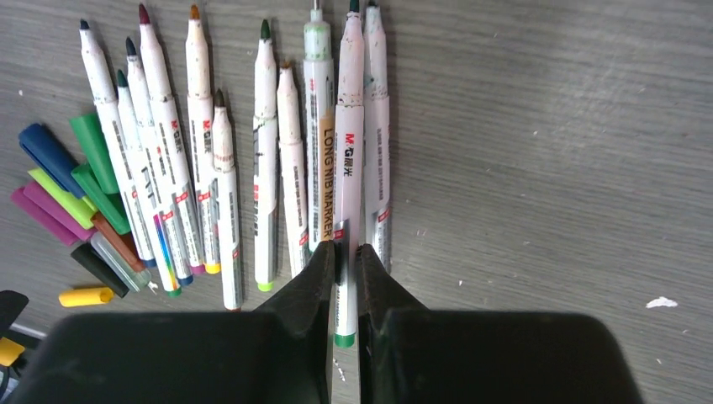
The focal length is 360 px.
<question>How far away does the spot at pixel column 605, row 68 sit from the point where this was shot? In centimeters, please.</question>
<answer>11.6</answer>
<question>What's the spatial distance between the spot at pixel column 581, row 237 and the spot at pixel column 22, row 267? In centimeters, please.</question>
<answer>36.2</answer>
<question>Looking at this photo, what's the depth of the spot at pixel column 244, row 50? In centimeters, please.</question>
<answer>14.2</answer>
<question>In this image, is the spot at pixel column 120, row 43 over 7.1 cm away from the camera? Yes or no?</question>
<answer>Yes</answer>
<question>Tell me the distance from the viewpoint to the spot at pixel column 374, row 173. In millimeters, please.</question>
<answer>145</answer>
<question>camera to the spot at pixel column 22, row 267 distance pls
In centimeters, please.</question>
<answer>26.8</answer>
